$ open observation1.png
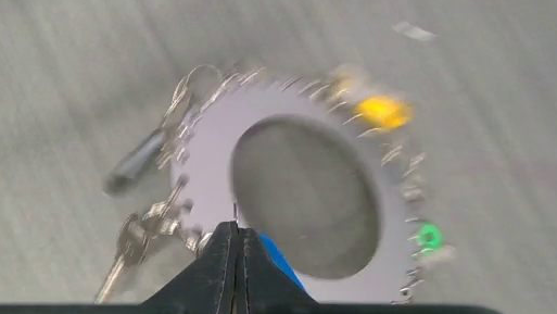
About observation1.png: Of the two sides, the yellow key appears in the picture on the right.
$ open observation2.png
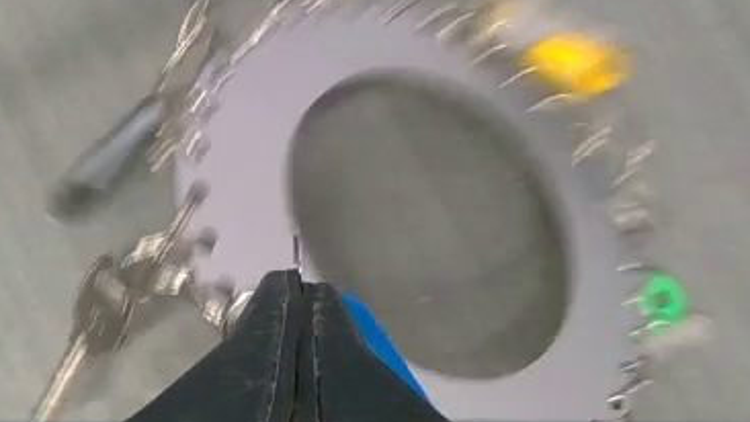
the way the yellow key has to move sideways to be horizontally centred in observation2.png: left.
